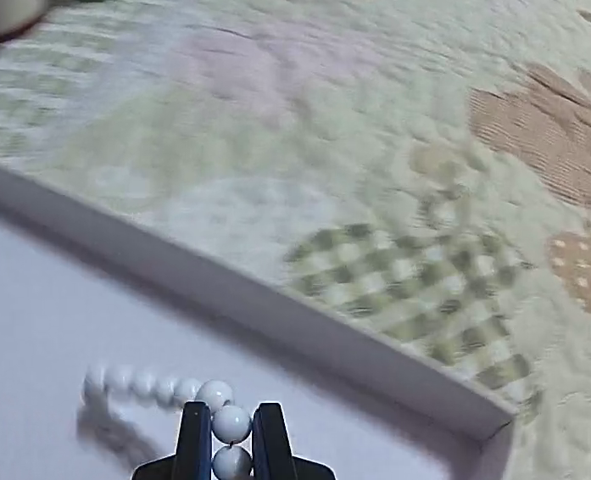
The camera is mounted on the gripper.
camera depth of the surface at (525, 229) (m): 0.228
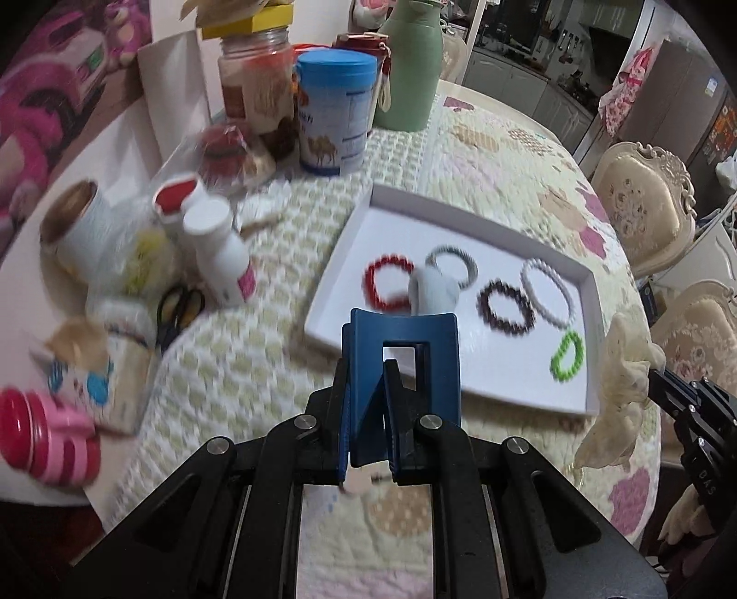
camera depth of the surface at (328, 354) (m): 0.257
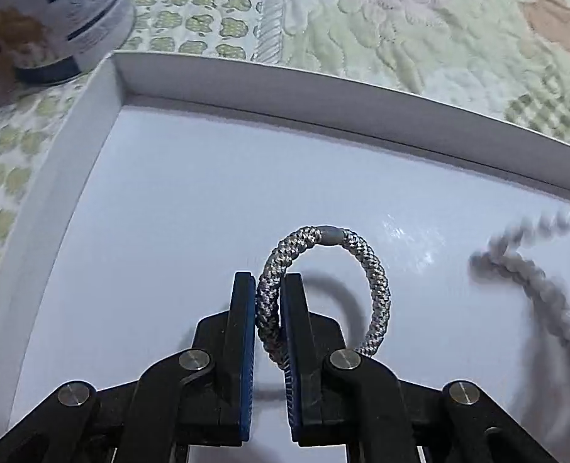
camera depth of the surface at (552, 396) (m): 0.152
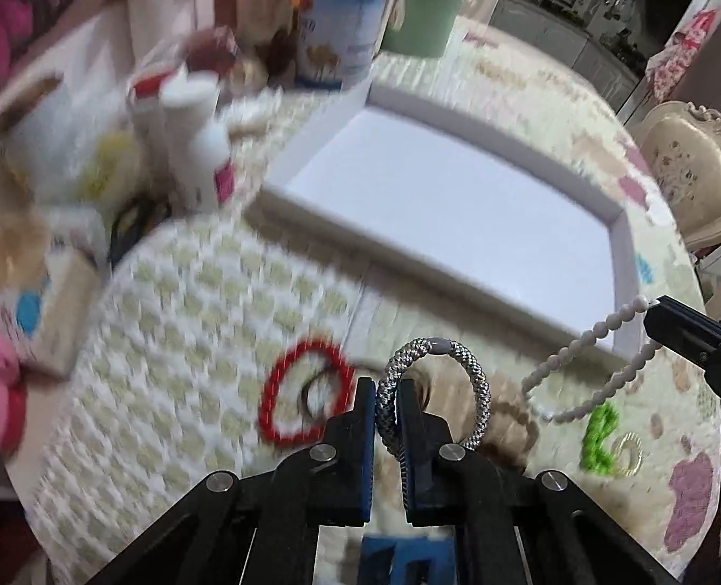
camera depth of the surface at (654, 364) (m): 0.241
